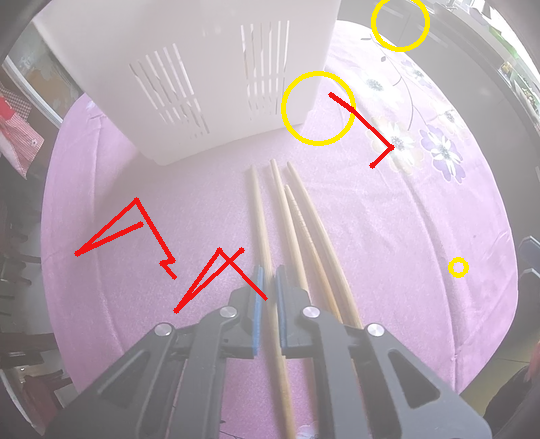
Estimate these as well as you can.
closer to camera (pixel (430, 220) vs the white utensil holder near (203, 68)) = The white utensil holder near (203, 68)
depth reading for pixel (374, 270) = 12.8 centimeters
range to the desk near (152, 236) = 13.5 centimeters
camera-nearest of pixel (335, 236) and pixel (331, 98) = Pixel (335, 236)
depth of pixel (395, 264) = 12.9 centimeters
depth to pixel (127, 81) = 6.5 centimeters
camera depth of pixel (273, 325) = 12.0 centimeters
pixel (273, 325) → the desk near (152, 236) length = 10.5 centimeters
